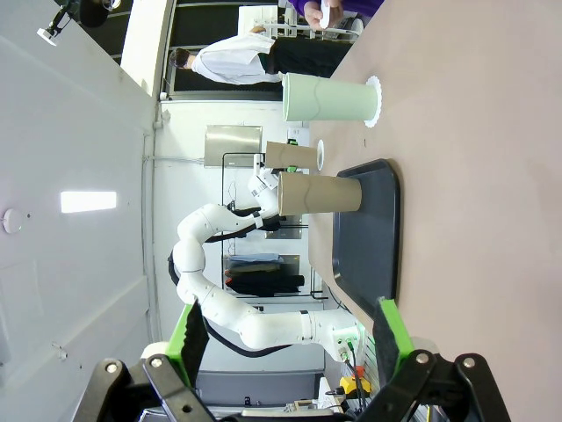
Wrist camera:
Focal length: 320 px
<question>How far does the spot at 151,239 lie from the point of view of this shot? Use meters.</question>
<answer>Roughly 3.996 m.</answer>
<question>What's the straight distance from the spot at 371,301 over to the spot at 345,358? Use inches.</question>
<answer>Roughly 20.0 in.</answer>
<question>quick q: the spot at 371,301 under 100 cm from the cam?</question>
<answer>Yes.</answer>
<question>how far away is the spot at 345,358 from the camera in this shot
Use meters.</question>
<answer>Roughly 0.948 m.</answer>
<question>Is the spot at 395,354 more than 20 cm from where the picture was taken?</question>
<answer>No.</answer>
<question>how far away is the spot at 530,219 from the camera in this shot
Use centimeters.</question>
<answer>Roughly 19.9 cm.</answer>
